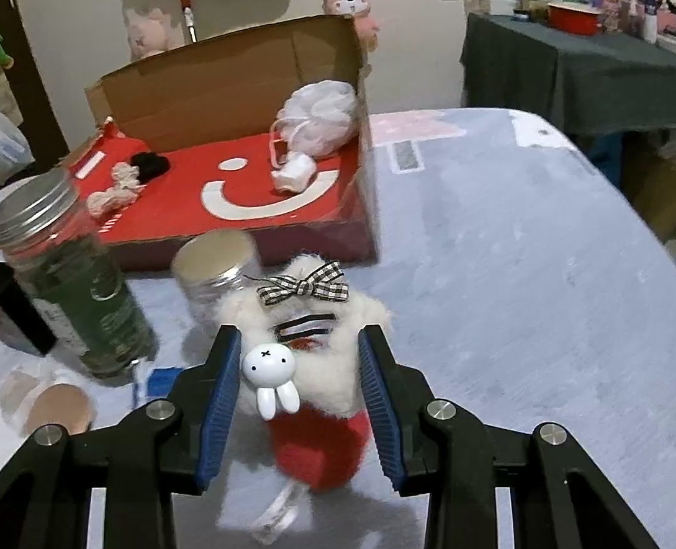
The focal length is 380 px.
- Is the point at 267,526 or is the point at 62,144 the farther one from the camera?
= point at 62,144
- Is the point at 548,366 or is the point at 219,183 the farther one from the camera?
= point at 219,183
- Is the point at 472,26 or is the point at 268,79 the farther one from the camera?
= point at 472,26
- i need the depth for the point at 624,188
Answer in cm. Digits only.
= 107.7
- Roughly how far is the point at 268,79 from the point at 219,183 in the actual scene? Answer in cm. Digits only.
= 15.2
